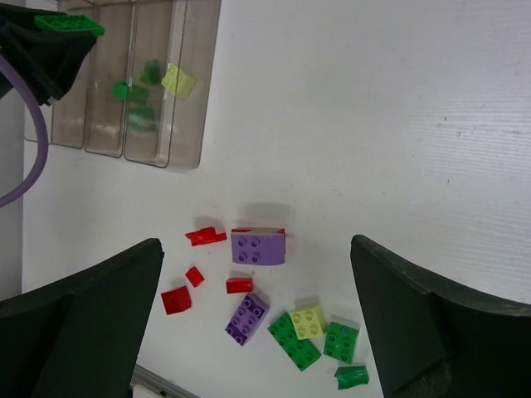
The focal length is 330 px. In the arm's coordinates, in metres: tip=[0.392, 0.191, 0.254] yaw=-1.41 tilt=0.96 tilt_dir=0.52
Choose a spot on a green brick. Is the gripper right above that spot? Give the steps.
Green brick: pixel (48, 22)
Spot straight below the gripper: (359, 218)
Gap right in the image ≈ -0.289 m
Gap up in the image ≈ 0.214 m
Image right, in the arm's axes = (cos(yaw), sin(yaw)) = (cos(-1.41), sin(-1.41)) = (0.160, -0.987)
Image up, in the arm's axes = (-sin(yaw), cos(yaw)) = (0.987, 0.160)
Move = gap right · image right + gap up · image up = -0.289 · (0.160, -0.987) + 0.214 · (0.987, 0.160) = (0.165, 0.319) m
New position = tip + move = (0.392, 0.191) + (0.165, 0.319) = (0.557, 0.510) m
Length of the move = √(0.165² + 0.319²) = 0.359 m
Lined up (within 0.02 m)? 0.359 ≥ 0.02, so no
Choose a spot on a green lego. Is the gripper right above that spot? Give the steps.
Green lego: pixel (303, 352)
Spot straight below the gripper: (359, 218)
Gap right in the image ≈ -0.066 m
Gap up in the image ≈ -0.155 m
Image right, in the arm's axes = (cos(yaw), sin(yaw)) = (cos(-1.41), sin(-1.41)) = (0.160, -0.987)
Image up, in the arm's axes = (-sin(yaw), cos(yaw)) = (0.987, 0.160)
Move = gap right · image right + gap up · image up = -0.066 · (0.160, -0.987) + (-0.155) · (0.987, 0.160) = (-0.164, 0.040) m
New position = tip + move = (0.392, 0.191) + (-0.164, 0.040) = (0.228, 0.231) m
Length of the move = √((-0.164)² + 0.040²) = 0.169 m
Lined up (within 0.02 m)? 0.169 ≥ 0.02, so no
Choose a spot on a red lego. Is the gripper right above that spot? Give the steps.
Red lego: pixel (177, 302)
Spot straight below the gripper: (359, 218)
Gap right in the image ≈ -0.241 m
Gap up in the image ≈ -0.115 m
Image right, in the arm's axes = (cos(yaw), sin(yaw)) = (cos(-1.41), sin(-1.41)) = (0.160, -0.987)
Image up, in the arm's axes = (-sin(yaw), cos(yaw)) = (0.987, 0.160)
Move = gap right · image right + gap up · image up = -0.241 · (0.160, -0.987) + (-0.115) · (0.987, 0.160) = (-0.152, 0.219) m
New position = tip + move = (0.392, 0.191) + (-0.152, 0.219) = (0.240, 0.410) m
Length of the move = √((-0.152)² + 0.219²) = 0.267 m
Lined up (within 0.02 m)? 0.267 ≥ 0.02, so no
